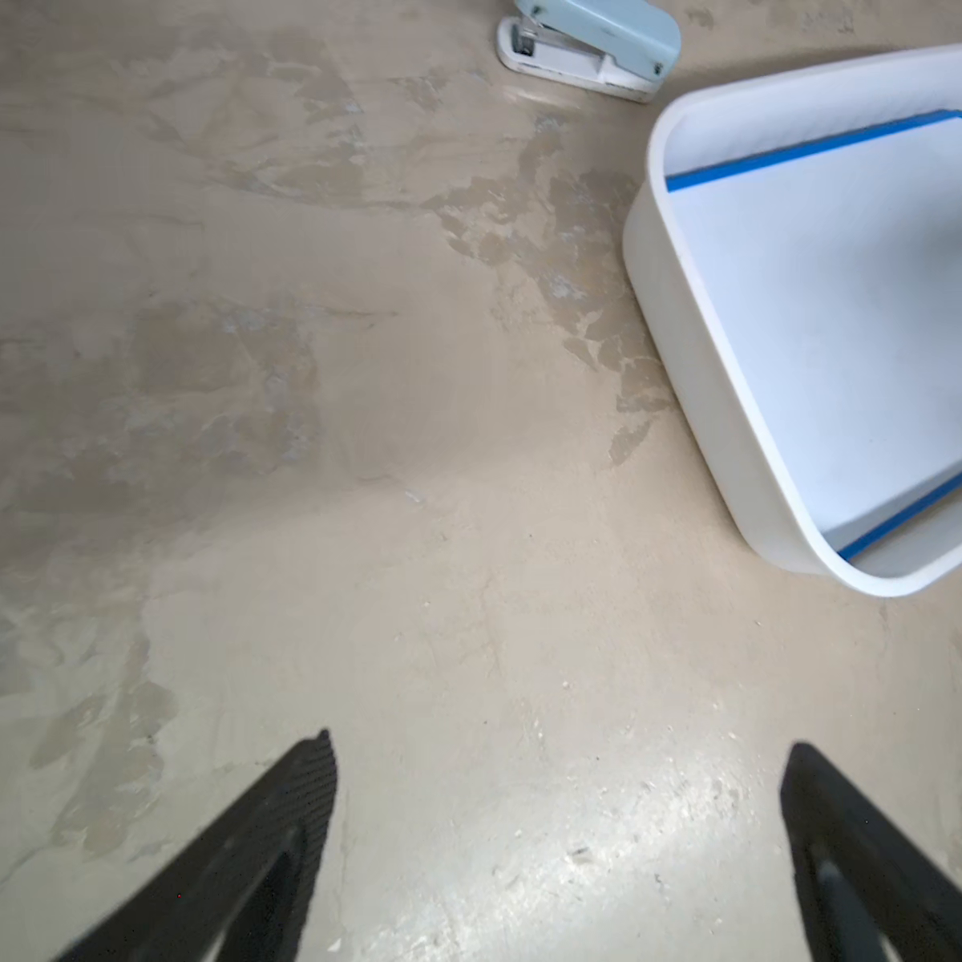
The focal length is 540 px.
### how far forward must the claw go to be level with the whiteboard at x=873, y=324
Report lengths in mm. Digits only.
272

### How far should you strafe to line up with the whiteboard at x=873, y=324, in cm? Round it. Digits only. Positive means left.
-19

